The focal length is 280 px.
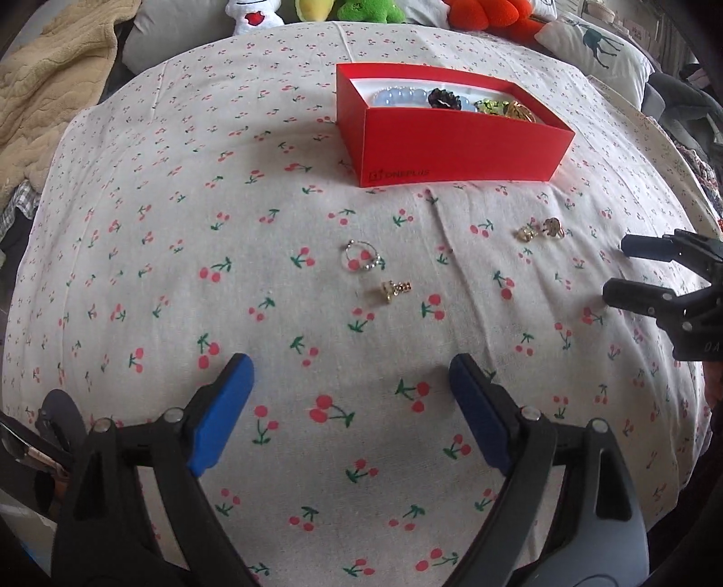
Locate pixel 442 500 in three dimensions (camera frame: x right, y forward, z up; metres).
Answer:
(0.037, 0.082, -0.086)

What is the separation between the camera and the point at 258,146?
18.8cm

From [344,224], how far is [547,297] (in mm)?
125

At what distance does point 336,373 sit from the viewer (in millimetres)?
113

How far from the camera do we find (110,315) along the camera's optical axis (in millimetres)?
127

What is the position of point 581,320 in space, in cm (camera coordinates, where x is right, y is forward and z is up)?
(13.7, 12.0, -2.1)

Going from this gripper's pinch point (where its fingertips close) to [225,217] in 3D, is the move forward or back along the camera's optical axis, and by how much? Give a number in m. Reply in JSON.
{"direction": "forward", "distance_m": 0.022}

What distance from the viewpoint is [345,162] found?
179mm

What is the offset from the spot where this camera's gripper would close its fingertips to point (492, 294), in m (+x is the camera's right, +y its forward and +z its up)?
(0.075, 0.001, 0.030)

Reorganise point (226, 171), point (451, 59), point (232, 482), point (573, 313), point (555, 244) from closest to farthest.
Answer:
point (232, 482) → point (573, 313) → point (555, 244) → point (226, 171) → point (451, 59)

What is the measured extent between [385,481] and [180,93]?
1.547ft

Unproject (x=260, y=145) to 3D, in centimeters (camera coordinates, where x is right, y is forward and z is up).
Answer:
(-6.9, 18.9, 10.9)

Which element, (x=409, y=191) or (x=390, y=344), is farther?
(x=409, y=191)

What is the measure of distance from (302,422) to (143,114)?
1.501ft

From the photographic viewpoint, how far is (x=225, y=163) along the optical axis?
179 millimetres

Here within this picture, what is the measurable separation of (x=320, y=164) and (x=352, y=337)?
0.119 metres

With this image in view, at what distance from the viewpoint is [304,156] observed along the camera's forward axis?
0.589ft

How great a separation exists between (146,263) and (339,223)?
12.5 cm

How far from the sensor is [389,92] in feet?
0.520

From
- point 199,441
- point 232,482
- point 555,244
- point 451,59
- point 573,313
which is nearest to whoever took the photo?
point 199,441

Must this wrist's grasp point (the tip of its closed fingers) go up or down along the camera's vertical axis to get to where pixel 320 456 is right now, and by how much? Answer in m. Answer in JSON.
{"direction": "down", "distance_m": 0.032}

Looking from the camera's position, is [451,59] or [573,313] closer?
[573,313]

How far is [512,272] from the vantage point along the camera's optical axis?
0.455ft

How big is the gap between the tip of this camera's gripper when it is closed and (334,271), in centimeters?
4.3

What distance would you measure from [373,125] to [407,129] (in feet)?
0.068

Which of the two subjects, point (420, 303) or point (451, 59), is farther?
point (451, 59)

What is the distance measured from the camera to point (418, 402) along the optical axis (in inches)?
4.11
